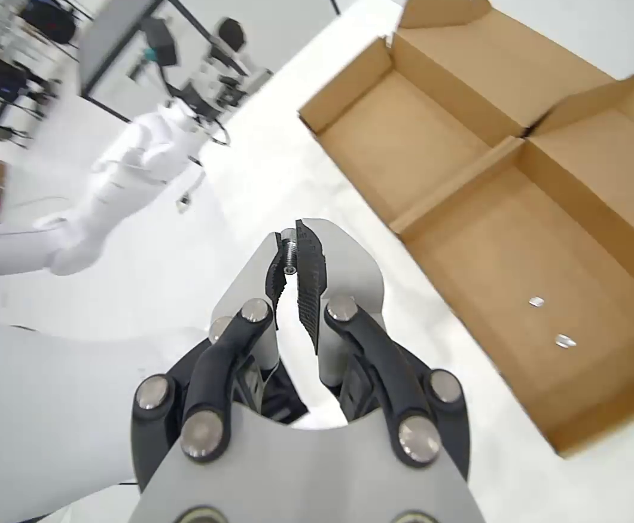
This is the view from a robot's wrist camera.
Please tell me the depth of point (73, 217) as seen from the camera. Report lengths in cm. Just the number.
50.7
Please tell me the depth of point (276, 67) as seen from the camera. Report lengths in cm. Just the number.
88.6
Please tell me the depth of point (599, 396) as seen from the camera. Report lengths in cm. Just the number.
32.9
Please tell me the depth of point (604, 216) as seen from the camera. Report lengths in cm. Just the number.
31.8
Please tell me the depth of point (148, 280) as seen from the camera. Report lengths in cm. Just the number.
188.8
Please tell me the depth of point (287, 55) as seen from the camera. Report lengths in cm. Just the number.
88.0
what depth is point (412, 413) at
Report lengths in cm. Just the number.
6.4
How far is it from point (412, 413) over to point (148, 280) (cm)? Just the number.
216.4
